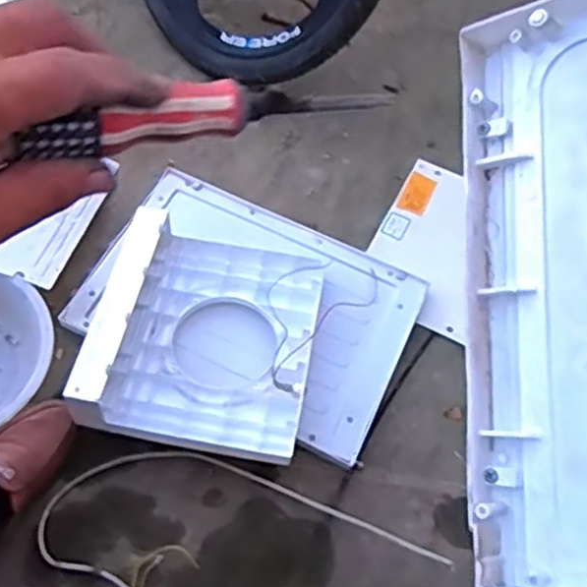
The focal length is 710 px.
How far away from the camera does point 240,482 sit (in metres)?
0.884

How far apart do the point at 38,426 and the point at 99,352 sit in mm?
128

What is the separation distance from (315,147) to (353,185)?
88 mm

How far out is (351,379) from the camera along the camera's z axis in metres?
0.956

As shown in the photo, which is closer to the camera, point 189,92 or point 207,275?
point 189,92

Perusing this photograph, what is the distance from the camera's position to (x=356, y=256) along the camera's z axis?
41.81 inches

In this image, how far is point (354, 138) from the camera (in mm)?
1189

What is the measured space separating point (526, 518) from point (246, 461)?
21.77 inches

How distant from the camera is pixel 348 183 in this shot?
1148 millimetres

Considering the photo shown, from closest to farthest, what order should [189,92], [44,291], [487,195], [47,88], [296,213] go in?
[47,88], [189,92], [487,195], [44,291], [296,213]

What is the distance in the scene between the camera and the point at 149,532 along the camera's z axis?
0.820 m

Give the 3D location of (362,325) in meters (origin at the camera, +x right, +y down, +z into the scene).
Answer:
(0.094, 0.044, 0.993)

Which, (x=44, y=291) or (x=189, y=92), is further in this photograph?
(x=44, y=291)

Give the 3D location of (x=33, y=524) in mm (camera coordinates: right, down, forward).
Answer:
(-309, 274, 841)

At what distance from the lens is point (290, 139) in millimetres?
1148

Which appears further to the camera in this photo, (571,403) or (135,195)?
(135,195)

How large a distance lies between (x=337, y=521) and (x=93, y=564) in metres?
0.284

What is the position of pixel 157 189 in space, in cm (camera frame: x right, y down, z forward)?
(-20.9, -16.0, 107.8)

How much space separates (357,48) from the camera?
1298 millimetres

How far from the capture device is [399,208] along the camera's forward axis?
1118mm

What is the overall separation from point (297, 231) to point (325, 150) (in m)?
0.180

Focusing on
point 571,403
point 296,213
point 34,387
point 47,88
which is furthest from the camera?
point 296,213

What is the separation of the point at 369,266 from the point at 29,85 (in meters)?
0.825
